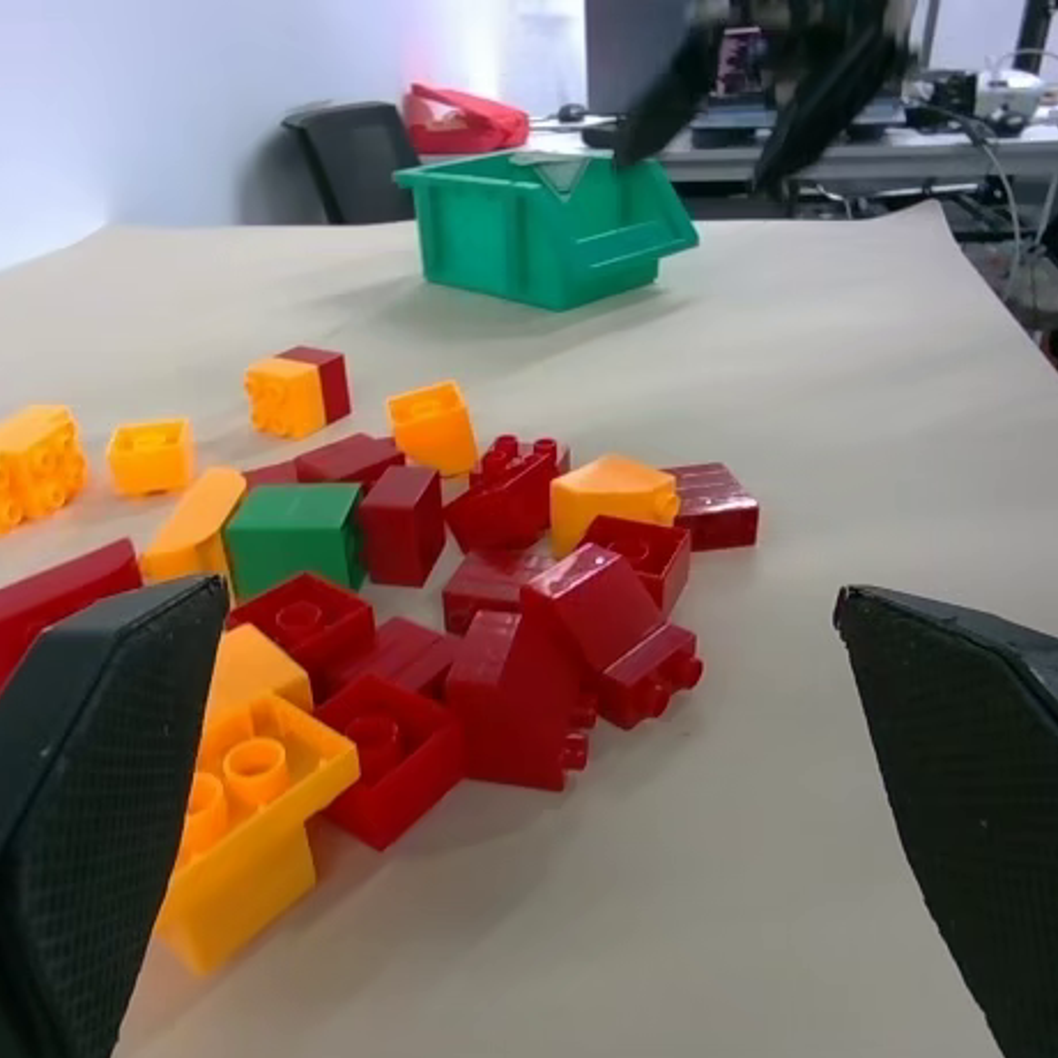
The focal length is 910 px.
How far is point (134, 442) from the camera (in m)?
0.373
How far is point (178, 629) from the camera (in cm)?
8.8
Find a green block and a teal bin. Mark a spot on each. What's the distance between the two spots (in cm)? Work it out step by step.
Green block: at (293, 534), depth ≈ 27.4 cm
Teal bin: at (541, 226), depth ≈ 53.6 cm
Gap in the image plane ≈ 21.2 cm
Depth gap = 53.6 - 27.4 = 26.2 cm
Straight-line distance = √(gap in the image plane² + depth gap²) = √(21.2² + 26.2²) = 33.7 cm
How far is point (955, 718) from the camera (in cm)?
7.9
